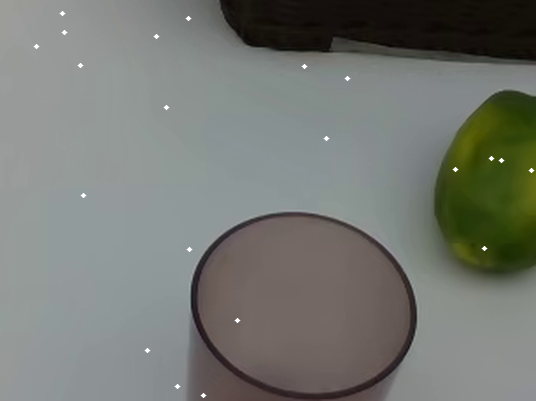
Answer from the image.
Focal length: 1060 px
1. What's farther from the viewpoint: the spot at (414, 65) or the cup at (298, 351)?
Farther: the spot at (414, 65)
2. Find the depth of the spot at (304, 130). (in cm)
Depth: 51.4 centimetres.
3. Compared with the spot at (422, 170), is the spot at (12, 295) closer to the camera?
yes
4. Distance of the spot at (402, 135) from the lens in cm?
51.9 centimetres from the camera.
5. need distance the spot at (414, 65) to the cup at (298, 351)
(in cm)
About 21.8 centimetres apart.
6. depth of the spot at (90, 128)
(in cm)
49.8 centimetres or so.
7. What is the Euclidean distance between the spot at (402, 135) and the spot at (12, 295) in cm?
It comes to 20.2 centimetres.
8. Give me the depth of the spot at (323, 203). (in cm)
The camera is 48.5 centimetres from the spot at (323, 203).
